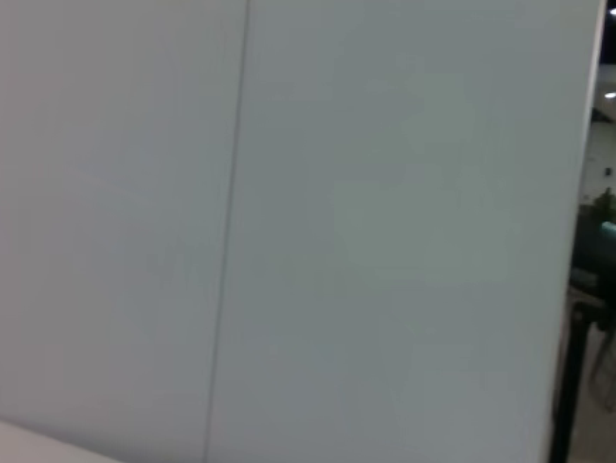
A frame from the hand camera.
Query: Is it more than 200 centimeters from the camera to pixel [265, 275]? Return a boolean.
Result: false
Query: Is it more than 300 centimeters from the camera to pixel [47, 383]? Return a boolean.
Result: false
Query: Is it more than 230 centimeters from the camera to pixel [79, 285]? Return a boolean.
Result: false
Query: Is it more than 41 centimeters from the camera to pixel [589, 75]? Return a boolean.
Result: true
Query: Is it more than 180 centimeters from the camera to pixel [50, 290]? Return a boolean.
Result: false
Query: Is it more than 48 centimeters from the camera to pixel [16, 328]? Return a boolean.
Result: true
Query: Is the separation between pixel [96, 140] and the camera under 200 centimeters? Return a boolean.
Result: true
